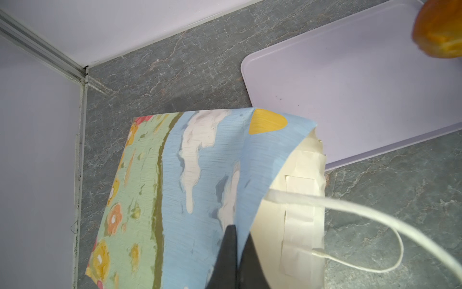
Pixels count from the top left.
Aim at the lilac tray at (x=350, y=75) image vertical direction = up
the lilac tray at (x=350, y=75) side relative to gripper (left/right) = right
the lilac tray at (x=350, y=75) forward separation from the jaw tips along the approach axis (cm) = 27
